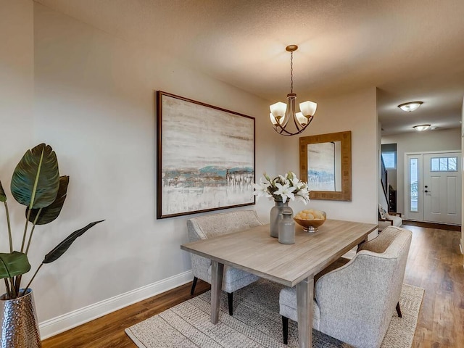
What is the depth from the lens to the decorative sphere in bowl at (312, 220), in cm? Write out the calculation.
Opposite edges: (293, 218), (326, 218)
Real size parallel to the image plane ≈ 30.7 cm
Size in pixels = 326 − 293 = 33 px
Focal length ≈ 250 px
Distance from the camera = focal length × real size / size in pixels = 250 × 30.7 / 33 = 232.6 cm
